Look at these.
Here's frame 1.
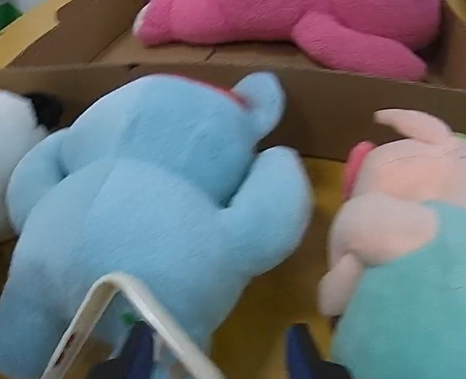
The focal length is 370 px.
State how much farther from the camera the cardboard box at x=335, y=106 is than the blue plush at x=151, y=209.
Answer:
8.1 cm
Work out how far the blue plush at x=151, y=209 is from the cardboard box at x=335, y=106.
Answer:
14.9 cm
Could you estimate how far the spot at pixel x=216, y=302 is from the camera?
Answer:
15.8 cm
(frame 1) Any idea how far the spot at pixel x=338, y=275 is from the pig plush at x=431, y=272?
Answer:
5.4 cm
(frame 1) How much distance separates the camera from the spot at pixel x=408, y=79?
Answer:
32.2 cm
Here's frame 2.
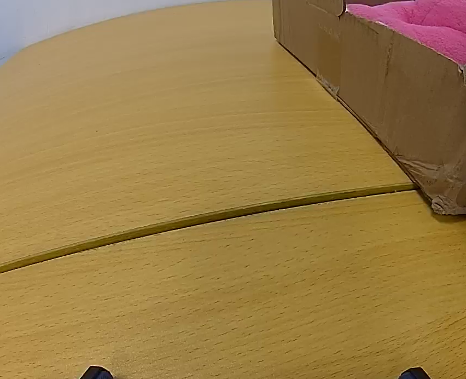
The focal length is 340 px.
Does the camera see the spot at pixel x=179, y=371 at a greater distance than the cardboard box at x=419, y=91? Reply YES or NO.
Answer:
NO
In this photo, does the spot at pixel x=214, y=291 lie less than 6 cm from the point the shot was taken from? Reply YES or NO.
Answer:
NO
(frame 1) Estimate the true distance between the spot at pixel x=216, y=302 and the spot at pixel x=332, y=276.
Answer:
5.6 cm
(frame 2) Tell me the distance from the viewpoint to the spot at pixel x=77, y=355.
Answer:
11.3 cm
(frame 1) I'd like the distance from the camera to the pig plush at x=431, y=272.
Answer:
11.4 cm
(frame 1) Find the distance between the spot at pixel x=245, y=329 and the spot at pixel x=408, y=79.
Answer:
28.0 cm
